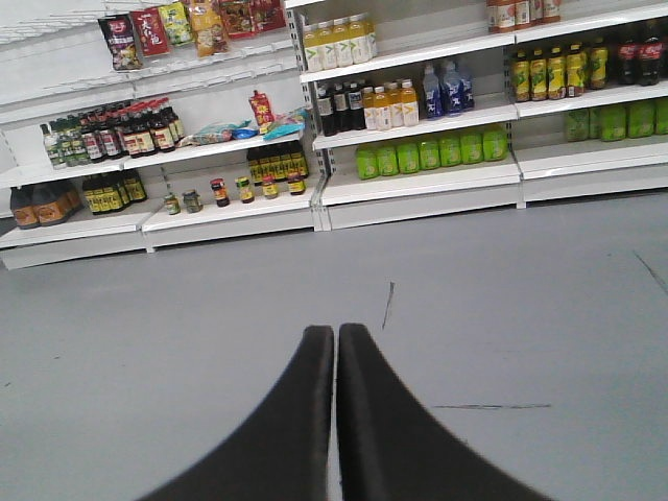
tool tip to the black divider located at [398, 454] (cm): 5.3
